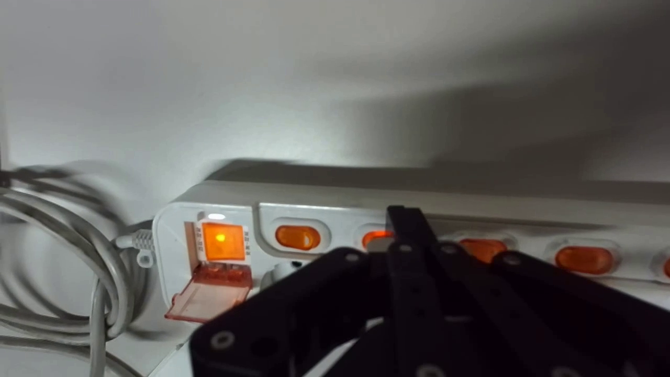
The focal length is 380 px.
Subtracting the depth of the large lit square switch at pixel (222, 242) from that of pixel (85, 137) gives 3.9 cm.
The distance of the large lit square switch at pixel (222, 242) from pixel (519, 344) is about 14.6 cm.
Pixel (149, 224) appears at a camera distance of 24.3 cm.
distance from pixel (461, 342) to pixel (67, 198) is roughly 25.7 cm
